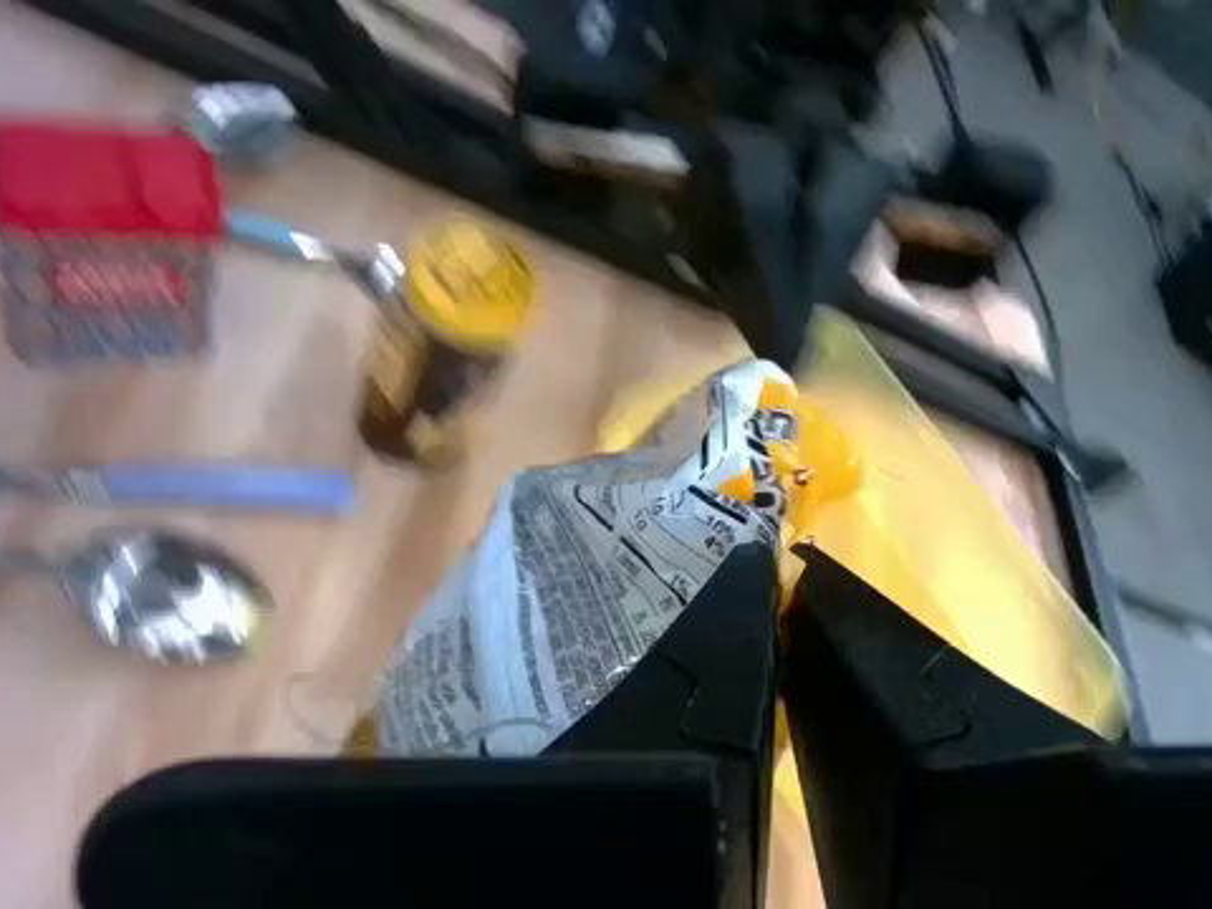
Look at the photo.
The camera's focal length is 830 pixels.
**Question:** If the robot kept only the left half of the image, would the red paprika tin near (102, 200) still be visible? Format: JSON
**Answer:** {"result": "yes"}

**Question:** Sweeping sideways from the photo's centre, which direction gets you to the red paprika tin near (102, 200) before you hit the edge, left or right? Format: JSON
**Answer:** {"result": "left"}

